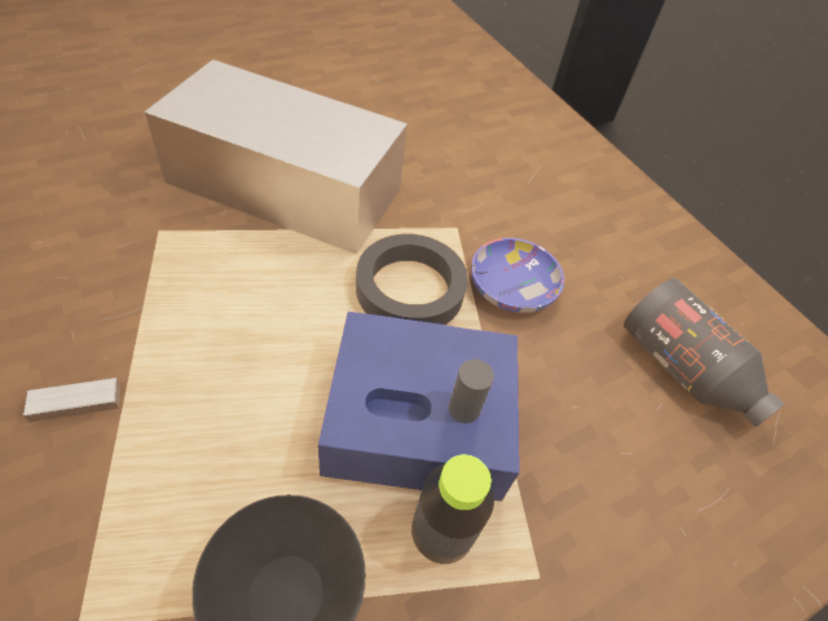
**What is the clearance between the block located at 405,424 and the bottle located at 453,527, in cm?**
0.4

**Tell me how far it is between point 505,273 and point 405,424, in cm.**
23.3

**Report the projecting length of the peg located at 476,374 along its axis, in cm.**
4.9

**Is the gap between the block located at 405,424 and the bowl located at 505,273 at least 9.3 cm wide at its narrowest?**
No

